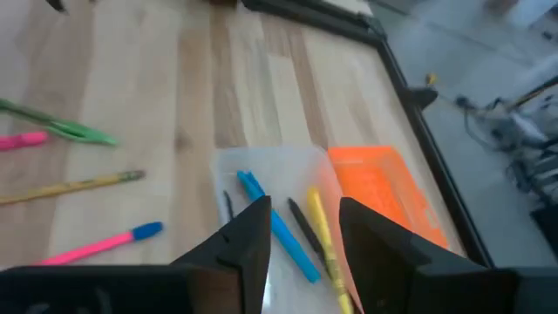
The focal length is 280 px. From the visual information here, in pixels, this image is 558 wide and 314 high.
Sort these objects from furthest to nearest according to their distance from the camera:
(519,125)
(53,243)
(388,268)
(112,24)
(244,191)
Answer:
(519,125), (112,24), (244,191), (53,243), (388,268)

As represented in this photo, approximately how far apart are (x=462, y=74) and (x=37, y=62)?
3.67 meters

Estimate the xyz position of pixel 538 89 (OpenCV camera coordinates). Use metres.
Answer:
(2.473, -0.665, 2.684)

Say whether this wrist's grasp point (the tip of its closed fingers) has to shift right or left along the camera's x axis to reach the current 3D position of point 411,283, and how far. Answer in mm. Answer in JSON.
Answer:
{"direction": "right", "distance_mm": 17}

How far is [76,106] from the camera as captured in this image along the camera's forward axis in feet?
0.90

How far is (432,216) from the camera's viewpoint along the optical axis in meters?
0.38

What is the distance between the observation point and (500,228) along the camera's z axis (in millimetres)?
2020

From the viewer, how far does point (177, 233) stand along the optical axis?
257mm

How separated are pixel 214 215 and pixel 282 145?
13.1 cm

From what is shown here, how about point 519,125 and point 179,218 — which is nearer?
point 179,218

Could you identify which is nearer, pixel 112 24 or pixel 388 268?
pixel 388 268

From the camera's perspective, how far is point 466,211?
0.43 meters

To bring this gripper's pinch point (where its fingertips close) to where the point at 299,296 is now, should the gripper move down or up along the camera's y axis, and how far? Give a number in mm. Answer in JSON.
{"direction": "down", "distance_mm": 113}

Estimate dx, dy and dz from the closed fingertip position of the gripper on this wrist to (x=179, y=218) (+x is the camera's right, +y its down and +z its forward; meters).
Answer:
(-0.104, 0.037, 0.155)

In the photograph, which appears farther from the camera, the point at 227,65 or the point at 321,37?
the point at 321,37

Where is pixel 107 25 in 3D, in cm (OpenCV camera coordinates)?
(-20.8, -16.1, 33.9)

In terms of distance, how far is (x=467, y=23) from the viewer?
3998mm

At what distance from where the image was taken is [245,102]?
14.61 inches

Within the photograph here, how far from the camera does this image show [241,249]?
0.07 metres

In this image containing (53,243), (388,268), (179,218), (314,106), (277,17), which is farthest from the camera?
(277,17)

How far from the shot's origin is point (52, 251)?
213mm

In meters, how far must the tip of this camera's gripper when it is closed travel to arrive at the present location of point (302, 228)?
0.20

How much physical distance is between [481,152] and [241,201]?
2792mm

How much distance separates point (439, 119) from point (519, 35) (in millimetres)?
3696

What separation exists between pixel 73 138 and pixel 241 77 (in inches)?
8.42

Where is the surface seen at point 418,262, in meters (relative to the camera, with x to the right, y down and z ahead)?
(0.030, 0.022, 0.060)

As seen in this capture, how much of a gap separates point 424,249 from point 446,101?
119.16 inches
